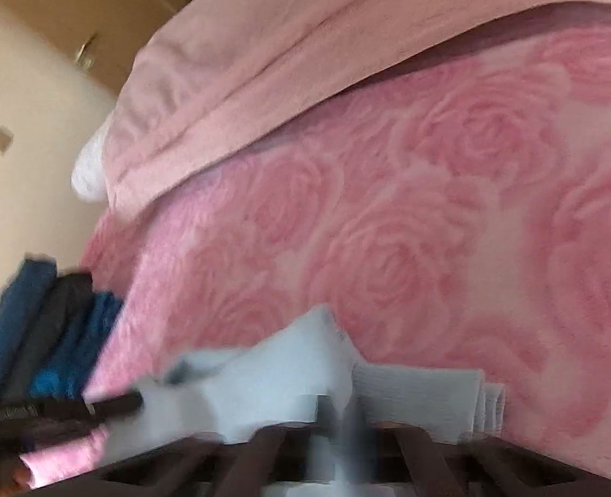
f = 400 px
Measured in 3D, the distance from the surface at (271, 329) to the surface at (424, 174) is 157 millimetres.
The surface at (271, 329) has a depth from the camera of 286 millimetres.
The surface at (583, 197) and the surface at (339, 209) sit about 182 millimetres from each other.
